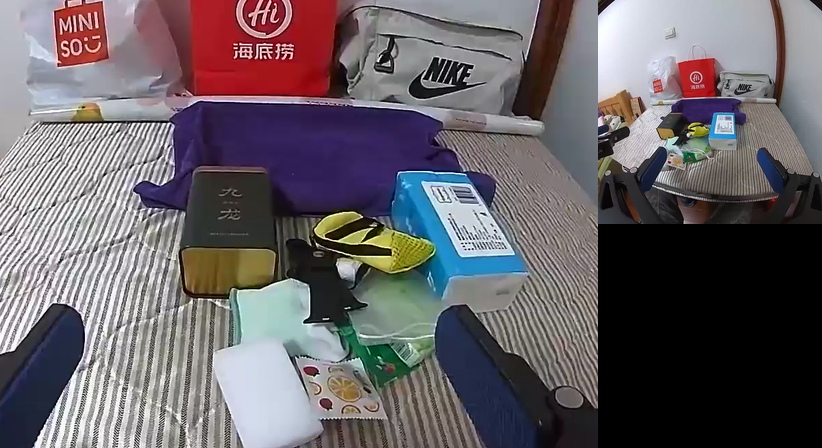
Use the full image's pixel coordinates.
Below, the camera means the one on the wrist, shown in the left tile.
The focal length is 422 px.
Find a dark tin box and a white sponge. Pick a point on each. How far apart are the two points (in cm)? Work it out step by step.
Dark tin box: pixel (227, 230), depth ≈ 34.4 cm
White sponge: pixel (269, 394), depth ≈ 25.7 cm
Gap across the image ≈ 10.8 cm
Depth gap = 34.4 − 25.7 = 8.7 cm
Straight-line distance = √(gap across the image² + depth gap²) = √(10.8² + 8.7²) = 13.9 cm
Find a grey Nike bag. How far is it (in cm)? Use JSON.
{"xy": [436, 62], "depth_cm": 63.0}
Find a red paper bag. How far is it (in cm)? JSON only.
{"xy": [265, 18], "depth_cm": 61.2}
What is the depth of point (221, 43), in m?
0.638
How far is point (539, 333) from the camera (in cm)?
32.9
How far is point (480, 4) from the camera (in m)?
0.703
